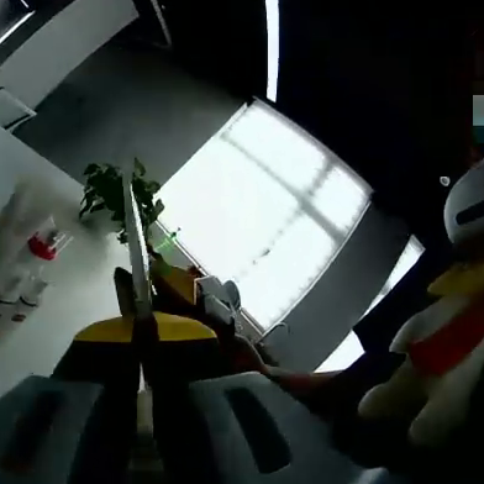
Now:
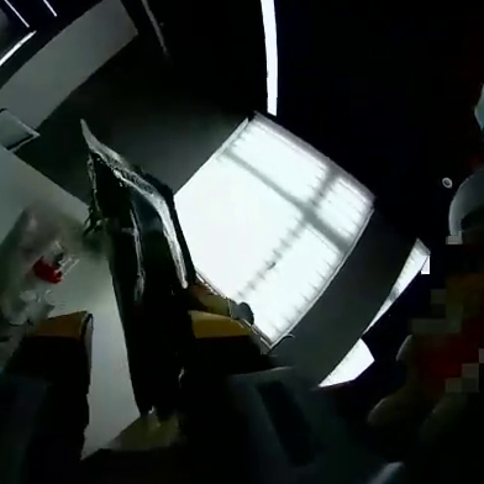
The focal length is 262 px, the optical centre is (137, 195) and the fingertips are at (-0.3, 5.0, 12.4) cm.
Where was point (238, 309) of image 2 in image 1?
[224, 291]
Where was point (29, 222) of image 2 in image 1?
[22, 200]
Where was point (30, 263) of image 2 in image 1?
[23, 240]
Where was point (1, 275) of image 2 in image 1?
out of view
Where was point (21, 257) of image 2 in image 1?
[14, 234]
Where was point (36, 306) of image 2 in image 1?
[29, 284]
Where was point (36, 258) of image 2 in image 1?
[30, 235]
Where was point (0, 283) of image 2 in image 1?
out of view
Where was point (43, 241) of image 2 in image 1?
[37, 218]
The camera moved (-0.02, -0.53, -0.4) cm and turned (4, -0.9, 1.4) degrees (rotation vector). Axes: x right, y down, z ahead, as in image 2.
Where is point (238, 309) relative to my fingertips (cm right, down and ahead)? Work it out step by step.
Same point in image 1: (224, 291)
Lens distortion: too large to triangulate
Depth by eye ≈ 25.3 cm
Right of the camera ≈ 11.1 cm
Down from the camera ≈ 12.5 cm
From the fingertips = (right, down, depth) - fingertips = (11.1, 12.5, 25.3) - (-0.3, 5.0, 12.4) = (11.4, 7.5, 12.9) cm
Is that point where the fingertips would close? no
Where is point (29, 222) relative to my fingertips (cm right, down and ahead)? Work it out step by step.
Same point in image 1: (22, 200)
Lens distortion: small
Corrected for the turn = (22, 200) rotated by (-4, 0.9, -1.4) degrees = (27, 221)
Disparity in x = 27 - 29 = -2 px, too small to triangulate
Depth by eye ≈ 25.5 cm
Right of the camera ≈ -11.3 cm
Down from the camera ≈ 2.9 cm
From the fingertips = (right, down, depth) - fingertips = (-11.3, 2.9, 25.5) - (-0.3, 5.0, 12.4) = (-11.0, -2.1, 13.1) cm
Is that point where the fingertips would close? no
